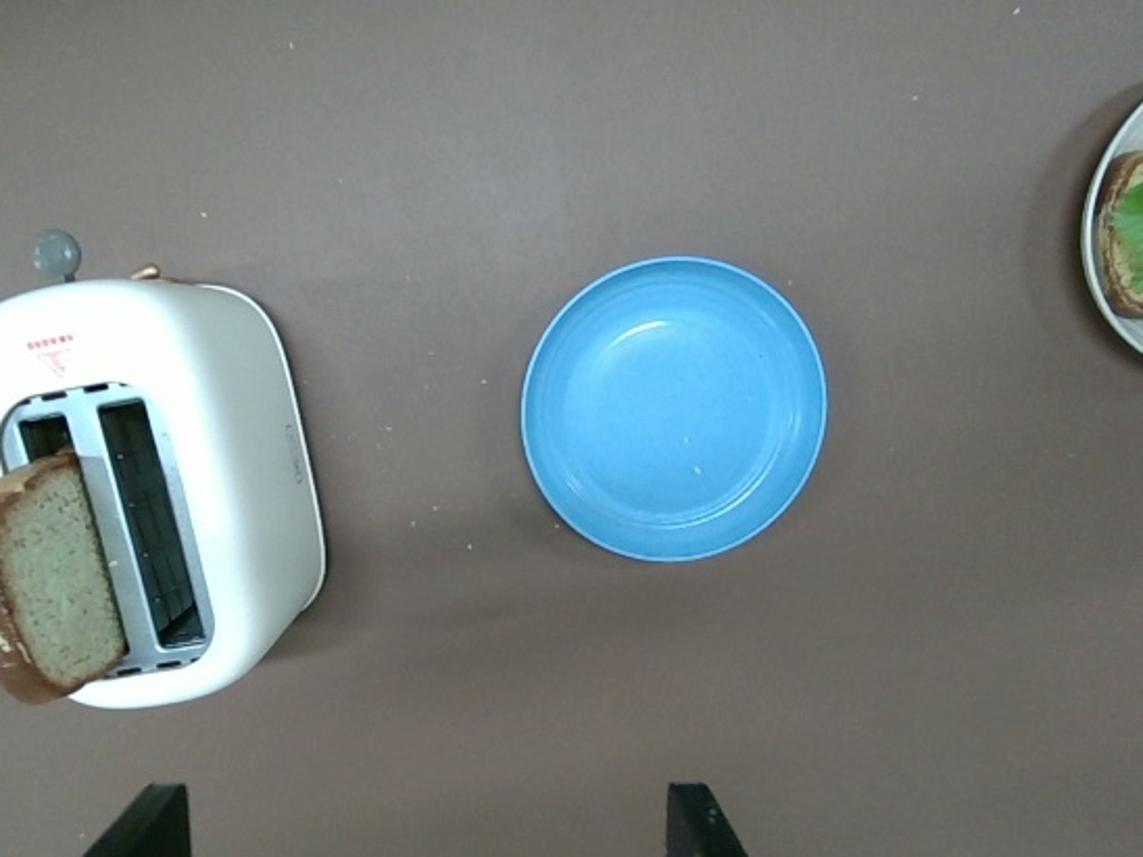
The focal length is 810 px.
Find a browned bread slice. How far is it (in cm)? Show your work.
Location: (28, 559)
Opposite edges: (4, 475), (64, 692)
Size in pixels = √((64 - 4)² + (692 - 475)²) = 225 px
True size ≈ 10.4 cm
Depth = focal length × true size / size in pixels = 810 × 10.4 / 225 = 37.4 cm
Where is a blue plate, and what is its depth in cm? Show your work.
Location: (676, 390)
Opposite edges: (522, 408), (827, 408)
Size in pixels = 827 - 522 = 305 px
True size ≈ 19.7 cm
Depth = focal length × true size / size in pixels = 810 × 19.7 / 305 = 52.3 cm
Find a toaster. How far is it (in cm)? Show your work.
Location: (157, 376)
Opposite edges: (96, 280), (199, 695)
Size in pixels = √((199 - 96)² + (695 - 280)²) = 428 px
True size ≈ 21.6 cm
Depth = focal length × true size / size in pixels = 810 × 21.6 / 428 = 40.9 cm
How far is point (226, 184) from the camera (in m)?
0.526
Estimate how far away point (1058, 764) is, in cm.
59.2
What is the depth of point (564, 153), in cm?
51.8
